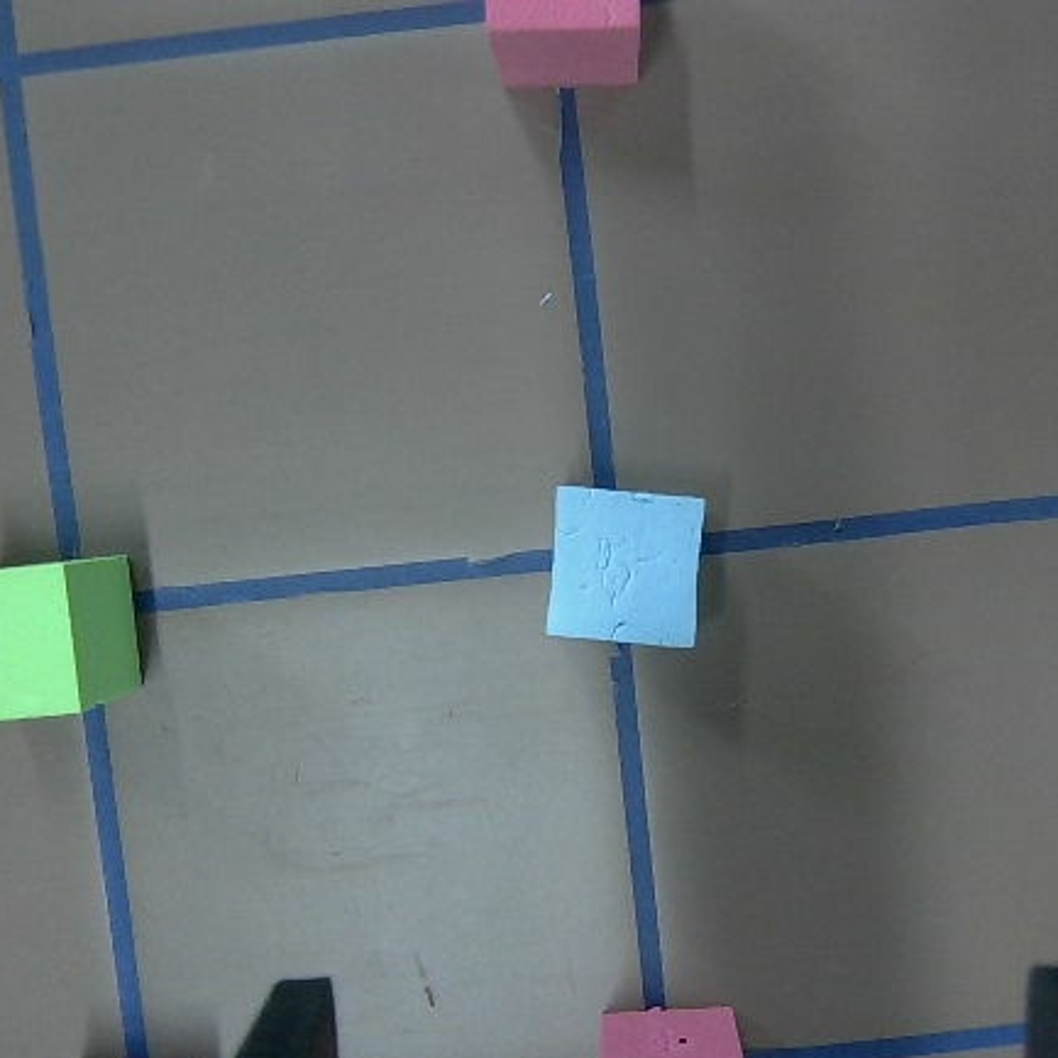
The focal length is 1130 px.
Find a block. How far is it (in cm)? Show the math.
Position in the image: (23, 641)
Endpoints: (21, 568), (38, 714)
Size in the image = sqrt((38 - 21)^2 + (714 - 568)^2) = 147 px
Real size: about 5.8 cm
Depth = focal length * real size / size in the image = 1130 * 5.8 / 147 = 44.6 cm
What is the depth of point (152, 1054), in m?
0.517
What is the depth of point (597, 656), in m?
0.500
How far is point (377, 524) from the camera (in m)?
0.499
